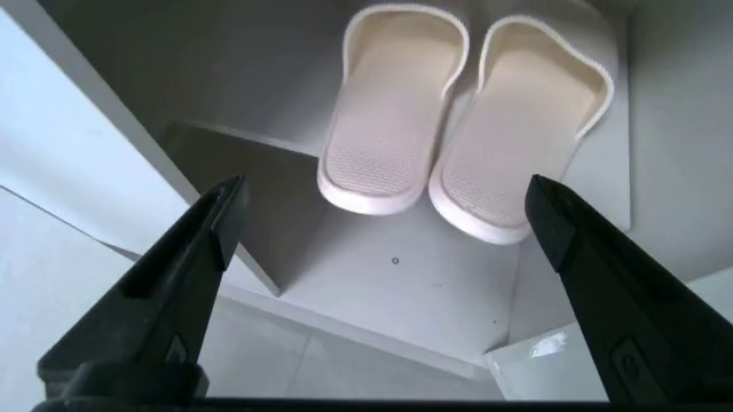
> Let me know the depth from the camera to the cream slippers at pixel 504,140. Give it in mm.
~260 mm
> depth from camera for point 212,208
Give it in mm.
~108 mm
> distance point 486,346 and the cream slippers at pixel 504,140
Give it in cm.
~26.9 cm
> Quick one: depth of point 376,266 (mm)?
~471 mm
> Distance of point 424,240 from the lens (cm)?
~47.8 cm
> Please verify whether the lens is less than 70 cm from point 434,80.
Yes
